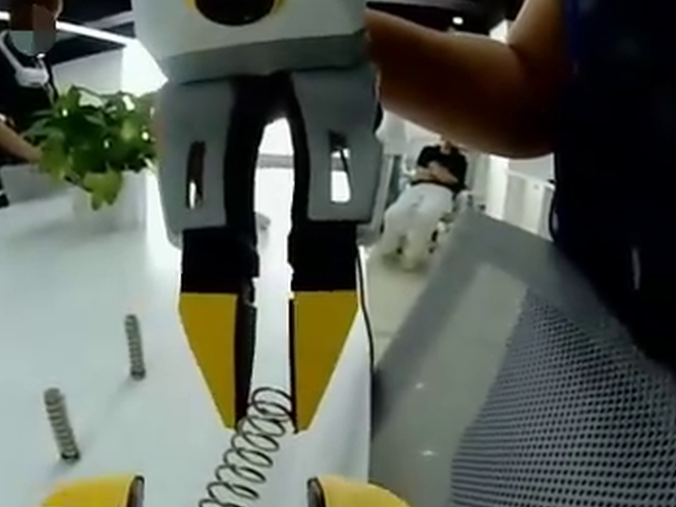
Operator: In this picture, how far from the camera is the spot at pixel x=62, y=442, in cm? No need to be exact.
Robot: 20 cm
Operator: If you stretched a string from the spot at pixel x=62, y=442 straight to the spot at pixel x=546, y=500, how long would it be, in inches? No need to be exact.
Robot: 11 in
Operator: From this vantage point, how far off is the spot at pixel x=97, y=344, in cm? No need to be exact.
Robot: 36 cm
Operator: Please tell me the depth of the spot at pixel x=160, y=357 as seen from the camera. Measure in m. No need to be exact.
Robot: 0.35 m
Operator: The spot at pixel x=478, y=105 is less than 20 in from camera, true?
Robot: yes
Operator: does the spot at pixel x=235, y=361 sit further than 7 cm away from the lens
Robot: yes
